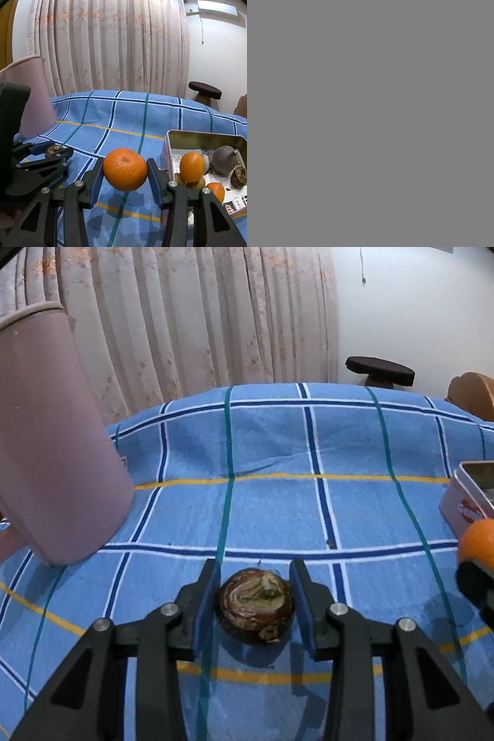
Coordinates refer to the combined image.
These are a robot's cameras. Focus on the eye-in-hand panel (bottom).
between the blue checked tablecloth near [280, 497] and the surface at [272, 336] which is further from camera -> surface at [272, 336]
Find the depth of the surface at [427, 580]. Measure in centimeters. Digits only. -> 11.6
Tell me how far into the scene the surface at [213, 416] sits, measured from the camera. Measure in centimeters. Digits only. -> 22.4
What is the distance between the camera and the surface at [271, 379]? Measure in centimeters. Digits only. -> 126.6
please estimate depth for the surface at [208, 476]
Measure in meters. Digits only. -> 0.221
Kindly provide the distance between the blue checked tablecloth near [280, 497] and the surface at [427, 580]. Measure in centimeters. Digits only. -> 13.4
